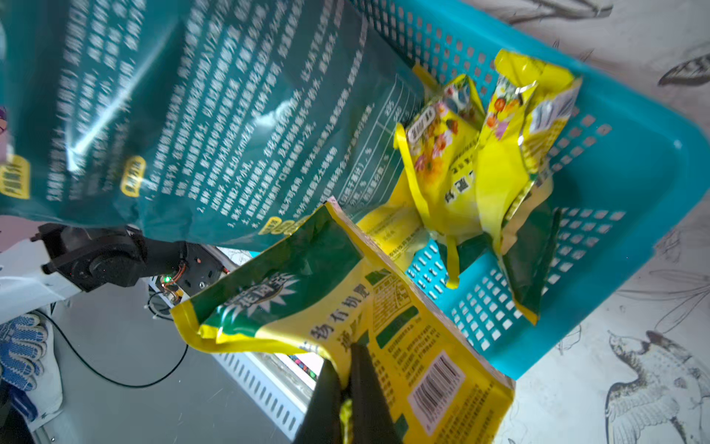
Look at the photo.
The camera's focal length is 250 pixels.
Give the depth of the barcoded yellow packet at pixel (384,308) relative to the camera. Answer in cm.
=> It's 10.1 centimeters away.
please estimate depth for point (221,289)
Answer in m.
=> About 0.105 meters.
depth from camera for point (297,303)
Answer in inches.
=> I'd estimate 3.6 inches.
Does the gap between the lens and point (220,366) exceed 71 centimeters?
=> No
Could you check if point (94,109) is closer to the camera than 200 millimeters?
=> Yes
